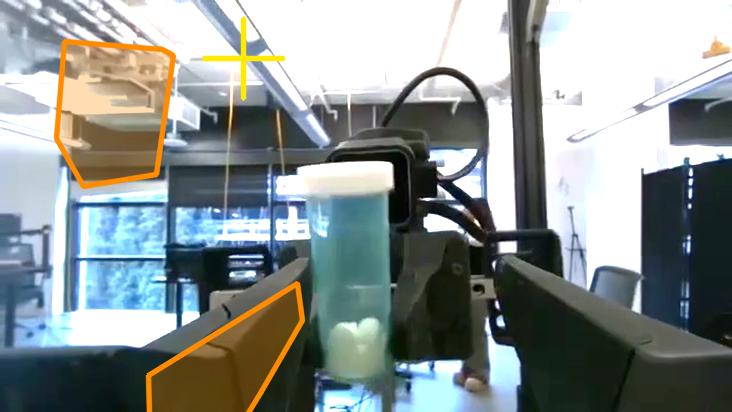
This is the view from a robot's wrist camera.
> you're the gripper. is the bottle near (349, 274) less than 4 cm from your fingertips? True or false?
True
